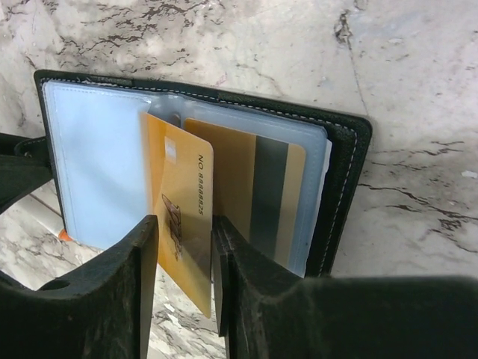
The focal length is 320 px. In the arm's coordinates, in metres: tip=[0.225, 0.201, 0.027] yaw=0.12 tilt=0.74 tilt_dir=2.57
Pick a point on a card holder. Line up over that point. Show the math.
Card holder: at (157, 97)
Going straight down, the gripper lands at: (185, 221)
Error right in the picture ≈ -0.020 m
Error up in the picture ≈ 0.053 m
Picture right, in the arm's axes = (cos(yaw), sin(yaw)) = (cos(0.12), sin(0.12)) = (0.993, 0.120)
Picture up, in the arm's axes = (-sin(yaw), cos(yaw)) = (-0.120, 0.993)
Move = error right × picture right + error up × picture up = -0.020 × (0.993, 0.120) + 0.053 × (-0.120, 0.993) = (-0.026, 0.050) m
Goal = tip + move = (0.225, 0.201) + (-0.026, 0.050) = (0.199, 0.251) m
Length of the move = √((-0.026)² + 0.050²) = 0.056 m
Lined up before moving (within 0.02 m)? 0.056 ≥ 0.02, so no
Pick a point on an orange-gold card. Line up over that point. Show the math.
Orange-gold card: at (181, 152)
Going straight down, the gripper lands at: (185, 221)
Error right in the picture ≈ 0.004 m
Error up in the picture ≈ 0.036 m
Picture right, in the arm's axes = (cos(yaw), sin(yaw)) = (cos(0.12), sin(0.12)) = (0.993, 0.120)
Picture up, in the arm's axes = (-sin(yaw), cos(yaw)) = (-0.120, 0.993)
Move = error right × picture right + error up × picture up = 0.004 × (0.993, 0.120) + 0.036 × (-0.120, 0.993) = (0.000, 0.036) m
Goal = tip + move = (0.225, 0.201) + (0.000, 0.036) = (0.225, 0.237) m
Length of the move = √(0.000² + 0.036²) = 0.036 m
Lined up before moving (within 0.02 m)? 0.036 ≥ 0.02, so no
